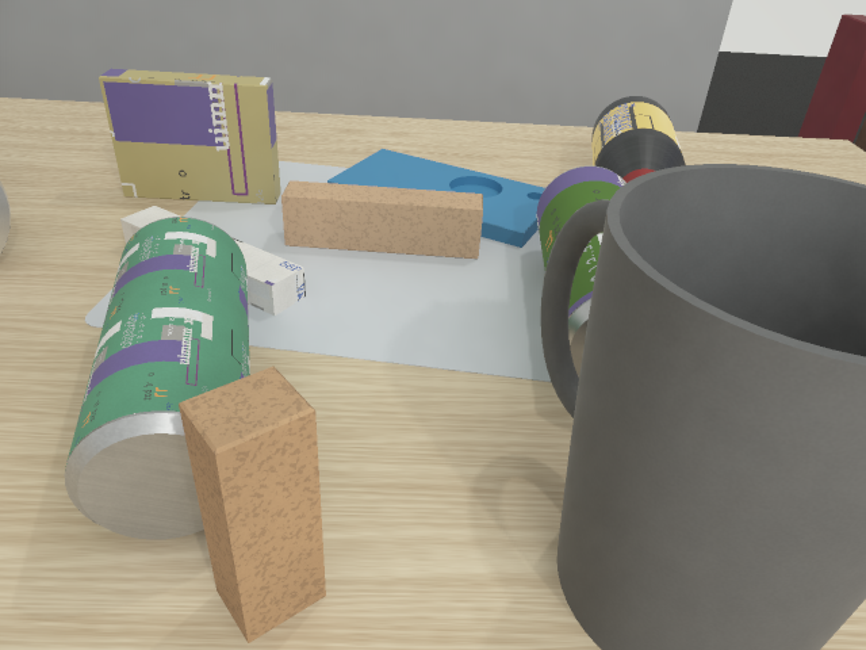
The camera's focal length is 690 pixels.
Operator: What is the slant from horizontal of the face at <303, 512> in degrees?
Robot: 90
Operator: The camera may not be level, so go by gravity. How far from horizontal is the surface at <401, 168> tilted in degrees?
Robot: 0
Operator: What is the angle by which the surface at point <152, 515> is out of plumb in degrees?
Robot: 0
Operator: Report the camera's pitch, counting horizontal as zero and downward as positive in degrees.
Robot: 35
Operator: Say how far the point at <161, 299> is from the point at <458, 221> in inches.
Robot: 7
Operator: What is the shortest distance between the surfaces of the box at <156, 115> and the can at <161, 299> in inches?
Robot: 5
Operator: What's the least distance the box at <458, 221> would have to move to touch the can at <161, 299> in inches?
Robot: 3
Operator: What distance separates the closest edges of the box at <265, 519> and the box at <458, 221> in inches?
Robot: 8
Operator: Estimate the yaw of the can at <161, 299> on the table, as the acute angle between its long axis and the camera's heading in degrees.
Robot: 15
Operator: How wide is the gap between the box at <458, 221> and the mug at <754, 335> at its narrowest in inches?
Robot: 5
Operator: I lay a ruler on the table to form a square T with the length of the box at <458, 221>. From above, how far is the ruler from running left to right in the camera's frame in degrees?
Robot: 90
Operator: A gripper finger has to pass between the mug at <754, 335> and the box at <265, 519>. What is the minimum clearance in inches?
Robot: 3
